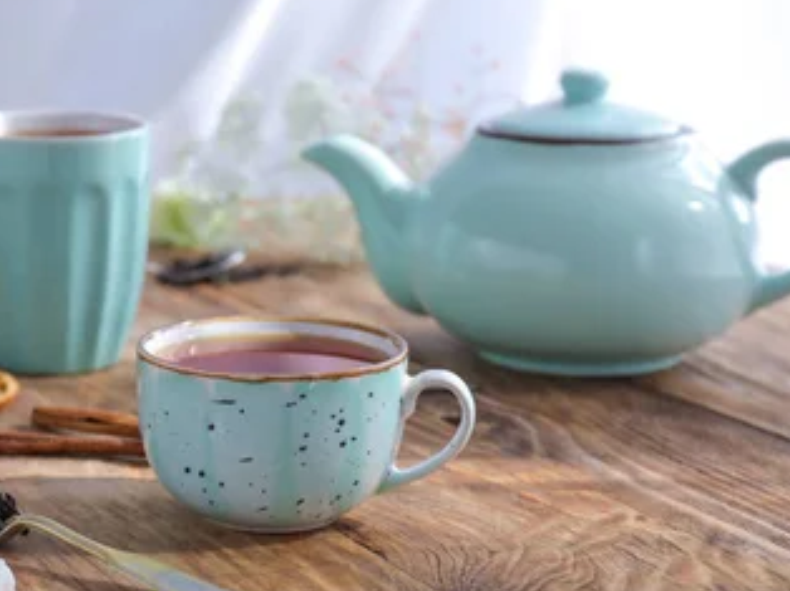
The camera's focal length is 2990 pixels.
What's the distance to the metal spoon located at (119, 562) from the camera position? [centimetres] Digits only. 99.1
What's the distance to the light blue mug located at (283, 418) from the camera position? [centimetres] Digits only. 100.4
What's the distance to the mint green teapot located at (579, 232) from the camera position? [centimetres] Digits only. 120.2
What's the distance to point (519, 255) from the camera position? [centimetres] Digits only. 121.2
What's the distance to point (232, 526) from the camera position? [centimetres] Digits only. 103.2
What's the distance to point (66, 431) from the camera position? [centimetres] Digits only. 115.8
